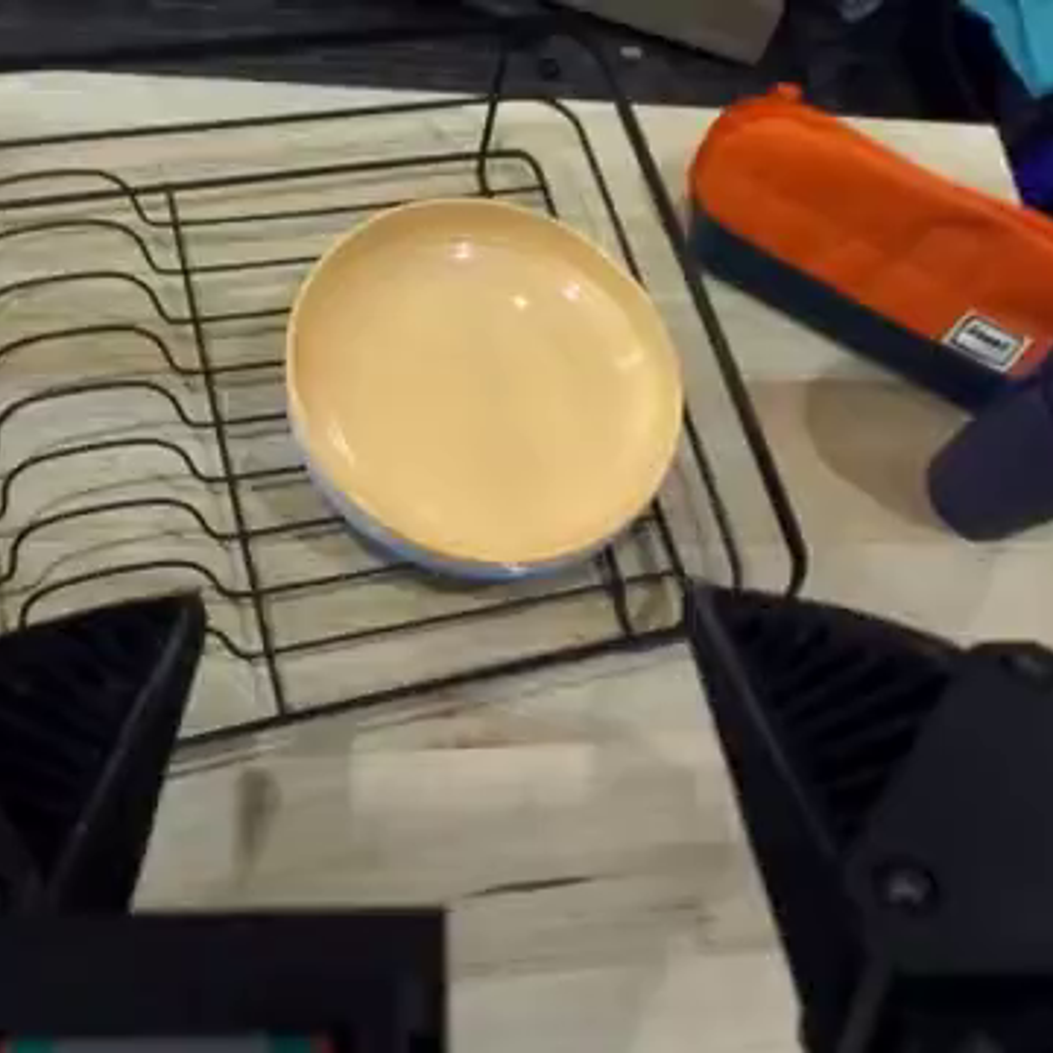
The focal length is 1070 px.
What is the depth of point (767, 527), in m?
0.527
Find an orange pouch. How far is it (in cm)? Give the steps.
Location: (925, 273)
Edges: (852, 345), (938, 176)
Span in the image = √((938 − 852)² + (345 − 176)²) = 190 px
Real span ≈ 9.7 cm
Depth = focal length × real span / span in the image = 1070 × 9.7 / 190 = 54.6 cm
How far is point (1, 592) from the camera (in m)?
0.456
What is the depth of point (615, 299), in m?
0.492
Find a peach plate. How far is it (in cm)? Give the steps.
Location: (484, 370)
Edges: (288, 389), (680, 389)
Span in the image = 680 − 288 = 392 px
Real span ≈ 17.4 cm
Depth = focal length × real span / span in the image = 1070 × 17.4 / 392 = 47.5 cm
